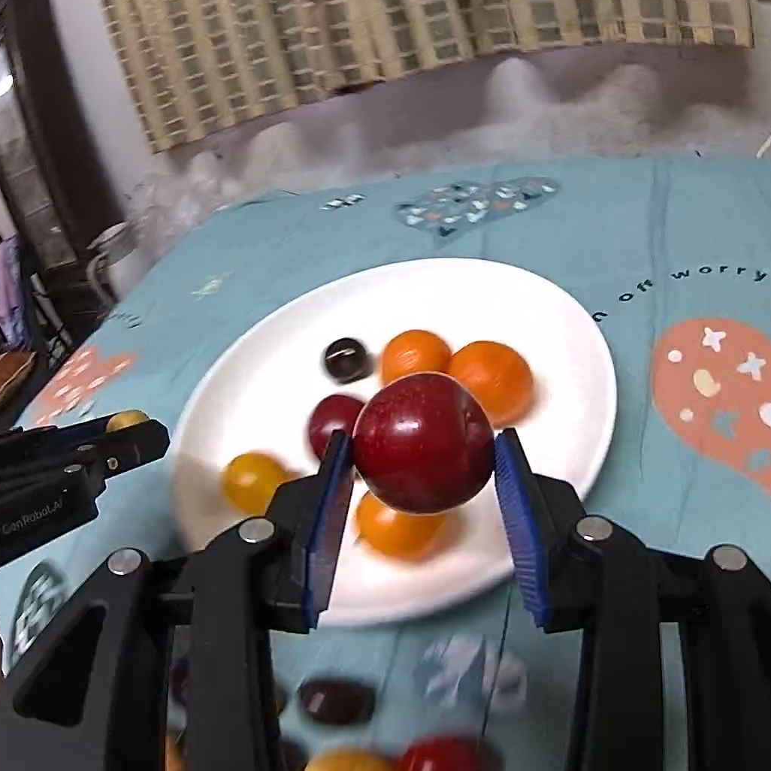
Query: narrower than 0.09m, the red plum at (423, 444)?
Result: Yes.
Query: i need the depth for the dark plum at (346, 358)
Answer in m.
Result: 0.29m.
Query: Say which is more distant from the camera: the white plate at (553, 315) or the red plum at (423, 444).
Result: The white plate.
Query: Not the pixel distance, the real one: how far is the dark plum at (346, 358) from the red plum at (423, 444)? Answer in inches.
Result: 7in.
